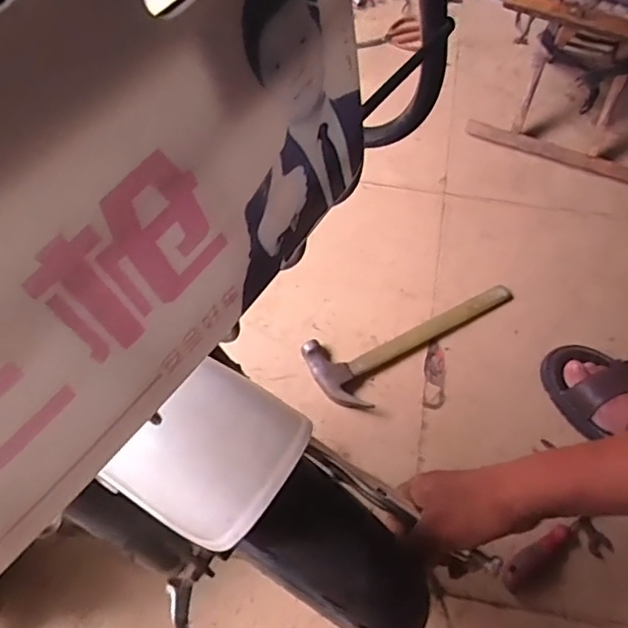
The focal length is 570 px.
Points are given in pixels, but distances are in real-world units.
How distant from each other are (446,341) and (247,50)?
31.07 inches

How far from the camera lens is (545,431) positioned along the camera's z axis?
803 millimetres

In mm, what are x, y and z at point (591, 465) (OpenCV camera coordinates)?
(211, 115, 424)

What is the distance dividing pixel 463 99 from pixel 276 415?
0.888m

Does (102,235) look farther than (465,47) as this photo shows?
No

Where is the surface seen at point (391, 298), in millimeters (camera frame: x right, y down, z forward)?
(122, -25, 883)

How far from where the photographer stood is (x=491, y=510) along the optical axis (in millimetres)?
435

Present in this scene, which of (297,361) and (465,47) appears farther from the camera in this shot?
(465,47)

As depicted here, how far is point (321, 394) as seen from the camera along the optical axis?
81.5 centimetres

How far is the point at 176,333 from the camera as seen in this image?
111 millimetres

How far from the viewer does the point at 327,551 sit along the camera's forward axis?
0.367 meters

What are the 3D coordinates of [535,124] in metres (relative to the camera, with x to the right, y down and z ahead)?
(0.443, -0.380, 1.077)

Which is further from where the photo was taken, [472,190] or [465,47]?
[465,47]

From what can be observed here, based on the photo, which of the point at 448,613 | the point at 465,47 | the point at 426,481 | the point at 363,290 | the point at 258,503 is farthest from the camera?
the point at 465,47

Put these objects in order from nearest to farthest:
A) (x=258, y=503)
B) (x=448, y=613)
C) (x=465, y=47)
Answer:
(x=258, y=503), (x=448, y=613), (x=465, y=47)

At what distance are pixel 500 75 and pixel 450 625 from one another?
0.958 metres

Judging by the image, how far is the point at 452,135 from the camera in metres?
1.014

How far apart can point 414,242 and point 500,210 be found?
0.565 ft

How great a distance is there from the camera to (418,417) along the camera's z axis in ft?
2.646

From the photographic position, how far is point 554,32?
891 millimetres

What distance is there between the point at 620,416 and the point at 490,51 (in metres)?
0.776

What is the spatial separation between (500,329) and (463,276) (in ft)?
0.346

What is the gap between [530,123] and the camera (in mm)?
1078
